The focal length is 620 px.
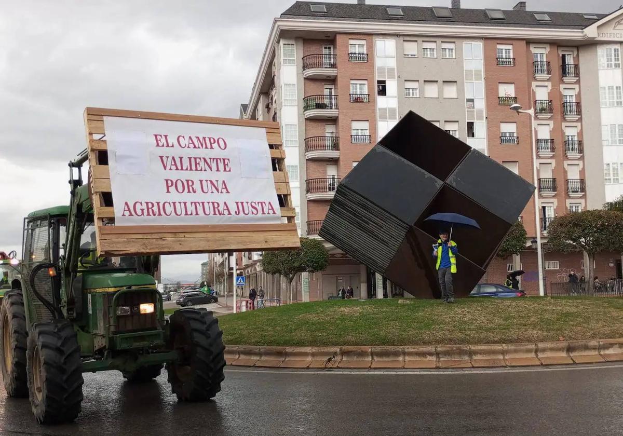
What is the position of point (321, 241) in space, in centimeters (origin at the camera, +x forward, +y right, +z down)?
(4450, 69, 165)

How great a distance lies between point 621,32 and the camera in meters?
50.6

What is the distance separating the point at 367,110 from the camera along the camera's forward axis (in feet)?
154

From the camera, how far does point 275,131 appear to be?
835 centimetres

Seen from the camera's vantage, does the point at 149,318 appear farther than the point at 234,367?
No

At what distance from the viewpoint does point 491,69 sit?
48.8 meters

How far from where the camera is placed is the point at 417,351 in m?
10.6

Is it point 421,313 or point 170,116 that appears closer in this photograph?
point 170,116

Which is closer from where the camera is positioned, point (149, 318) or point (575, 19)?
point (149, 318)

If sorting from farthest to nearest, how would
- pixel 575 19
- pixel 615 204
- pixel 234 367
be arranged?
pixel 575 19, pixel 615 204, pixel 234 367

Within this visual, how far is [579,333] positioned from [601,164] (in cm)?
4298

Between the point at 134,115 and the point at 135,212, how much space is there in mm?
1243

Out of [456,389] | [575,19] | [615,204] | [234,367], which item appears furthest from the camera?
[575,19]

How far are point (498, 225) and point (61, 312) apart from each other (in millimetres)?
10296

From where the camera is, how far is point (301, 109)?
155 ft

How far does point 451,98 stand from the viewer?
48.4m

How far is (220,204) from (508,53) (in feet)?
154

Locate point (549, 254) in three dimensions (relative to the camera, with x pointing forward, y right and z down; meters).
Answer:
(48.31, 18.51, 2.81)

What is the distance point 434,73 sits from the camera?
1891 inches

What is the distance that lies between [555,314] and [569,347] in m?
2.19

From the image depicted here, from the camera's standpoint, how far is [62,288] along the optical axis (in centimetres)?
803

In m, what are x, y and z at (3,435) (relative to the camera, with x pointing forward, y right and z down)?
(6.34, -3.14, 2.22)

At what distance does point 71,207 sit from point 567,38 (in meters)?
50.1
